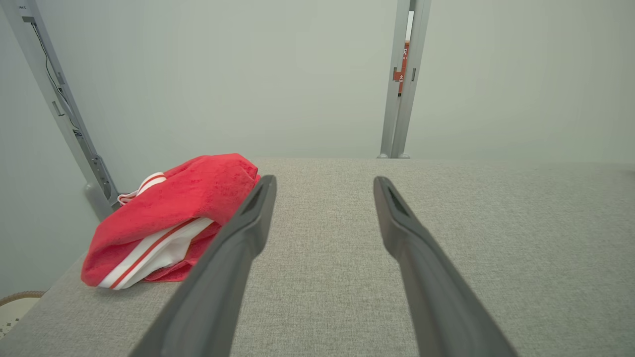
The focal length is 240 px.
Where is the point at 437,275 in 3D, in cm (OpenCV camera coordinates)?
(3.1, 2.7, 6.1)

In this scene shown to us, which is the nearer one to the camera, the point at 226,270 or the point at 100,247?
the point at 226,270

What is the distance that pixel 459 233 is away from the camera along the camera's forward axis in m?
0.278

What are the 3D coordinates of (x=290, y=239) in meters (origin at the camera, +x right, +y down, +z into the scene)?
(-0.029, 0.078, 0.278)

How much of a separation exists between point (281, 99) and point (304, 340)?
63.1 centimetres

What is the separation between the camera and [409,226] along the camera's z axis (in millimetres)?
76

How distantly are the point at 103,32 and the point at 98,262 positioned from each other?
72.9cm

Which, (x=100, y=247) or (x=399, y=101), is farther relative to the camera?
(x=399, y=101)

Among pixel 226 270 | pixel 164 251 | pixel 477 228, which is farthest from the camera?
pixel 477 228

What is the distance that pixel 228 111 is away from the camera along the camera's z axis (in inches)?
28.81

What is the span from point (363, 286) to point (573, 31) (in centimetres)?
87.0

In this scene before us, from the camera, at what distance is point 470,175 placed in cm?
40.2

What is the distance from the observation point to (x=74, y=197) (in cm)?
58.8

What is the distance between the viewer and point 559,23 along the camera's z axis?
0.584 meters

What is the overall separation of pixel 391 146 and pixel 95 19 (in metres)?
0.904

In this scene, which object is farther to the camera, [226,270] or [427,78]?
[427,78]

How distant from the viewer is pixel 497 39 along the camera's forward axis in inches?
24.10

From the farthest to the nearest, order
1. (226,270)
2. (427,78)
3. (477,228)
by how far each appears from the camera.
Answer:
1. (427,78)
2. (477,228)
3. (226,270)

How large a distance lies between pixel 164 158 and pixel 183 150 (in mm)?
78

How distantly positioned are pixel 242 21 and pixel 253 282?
63.6 centimetres

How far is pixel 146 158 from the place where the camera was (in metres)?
0.820

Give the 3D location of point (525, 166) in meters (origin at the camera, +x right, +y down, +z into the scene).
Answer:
(0.392, -0.009, 0.442)

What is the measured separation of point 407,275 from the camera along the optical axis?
0.071m
